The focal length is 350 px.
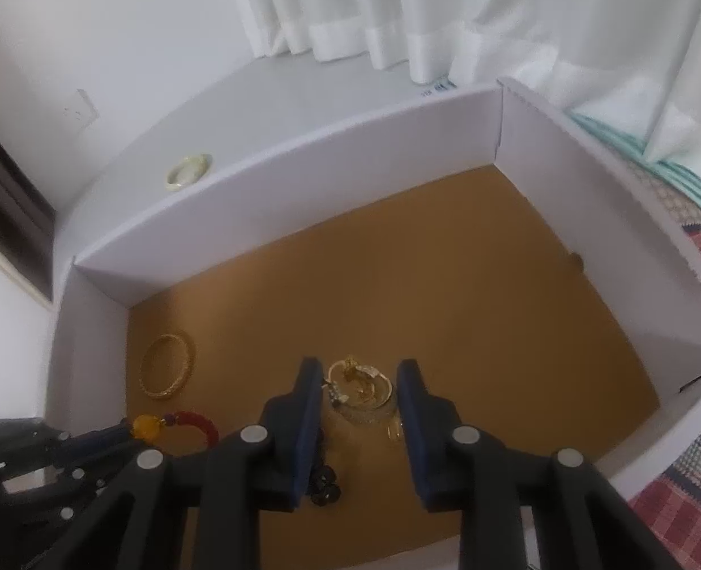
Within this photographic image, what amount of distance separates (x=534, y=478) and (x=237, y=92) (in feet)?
2.570

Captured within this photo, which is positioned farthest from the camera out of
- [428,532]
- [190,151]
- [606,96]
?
[190,151]

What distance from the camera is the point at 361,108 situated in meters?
0.467

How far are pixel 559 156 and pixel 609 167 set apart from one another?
54mm

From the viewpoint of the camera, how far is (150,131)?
0.661m

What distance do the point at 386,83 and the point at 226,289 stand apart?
0.419 m

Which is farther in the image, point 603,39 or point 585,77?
point 585,77

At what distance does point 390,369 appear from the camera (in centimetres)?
24.7

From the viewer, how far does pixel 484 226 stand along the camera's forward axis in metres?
0.294

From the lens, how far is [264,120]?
1.694ft

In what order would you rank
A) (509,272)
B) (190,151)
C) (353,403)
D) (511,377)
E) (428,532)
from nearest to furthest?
(353,403) → (428,532) → (511,377) → (509,272) → (190,151)

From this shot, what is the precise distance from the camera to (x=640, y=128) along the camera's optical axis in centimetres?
28.0

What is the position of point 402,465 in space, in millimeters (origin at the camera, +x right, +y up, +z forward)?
(34, -121, 208)

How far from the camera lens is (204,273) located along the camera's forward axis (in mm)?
341

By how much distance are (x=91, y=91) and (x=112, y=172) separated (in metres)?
0.209

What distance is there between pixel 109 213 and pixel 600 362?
0.708m

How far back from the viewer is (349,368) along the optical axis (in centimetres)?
13.1

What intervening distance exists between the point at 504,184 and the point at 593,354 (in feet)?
0.616

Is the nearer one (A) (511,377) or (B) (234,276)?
(A) (511,377)

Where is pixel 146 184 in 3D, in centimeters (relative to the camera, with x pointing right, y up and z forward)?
(-35.8, 17.2, 51.3)

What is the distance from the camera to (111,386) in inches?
10.65

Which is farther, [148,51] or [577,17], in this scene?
[148,51]

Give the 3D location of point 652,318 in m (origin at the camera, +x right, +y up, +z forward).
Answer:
(0.211, -0.025, 0.175)
